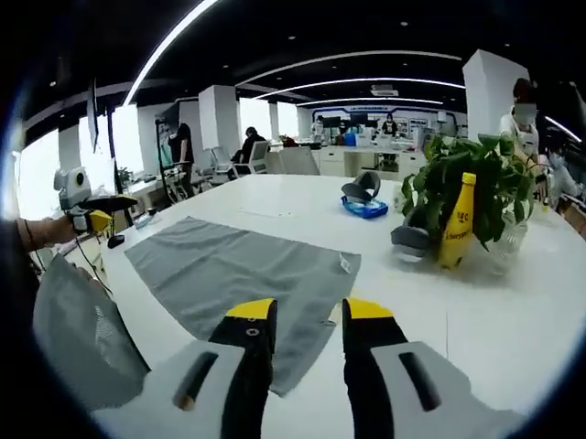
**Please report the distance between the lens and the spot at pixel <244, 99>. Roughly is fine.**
491 centimetres

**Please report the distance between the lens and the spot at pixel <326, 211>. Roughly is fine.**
68 centimetres

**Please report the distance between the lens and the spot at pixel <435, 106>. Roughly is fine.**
437 centimetres

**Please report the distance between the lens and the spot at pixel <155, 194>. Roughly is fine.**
245 centimetres

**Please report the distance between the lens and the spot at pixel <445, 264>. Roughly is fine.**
33 centimetres

